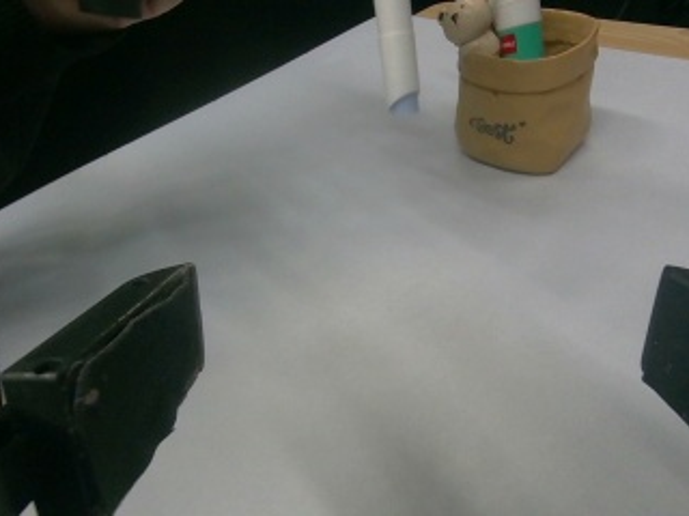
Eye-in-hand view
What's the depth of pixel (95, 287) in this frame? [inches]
~12.9 inches
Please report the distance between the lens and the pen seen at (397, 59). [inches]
~6.6 inches
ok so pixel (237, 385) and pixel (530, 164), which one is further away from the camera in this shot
Pixel (530, 164)
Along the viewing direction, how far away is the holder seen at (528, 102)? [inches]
~10.0 inches
